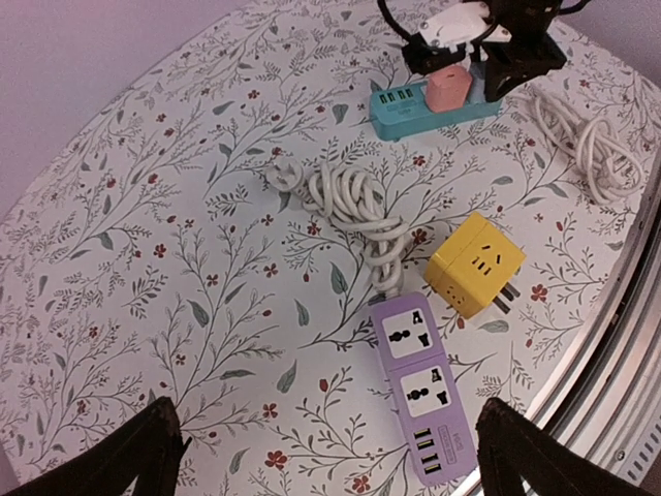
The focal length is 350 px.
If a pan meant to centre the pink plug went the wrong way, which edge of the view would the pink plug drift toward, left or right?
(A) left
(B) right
(B) right
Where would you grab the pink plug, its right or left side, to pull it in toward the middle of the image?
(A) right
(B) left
(B) left
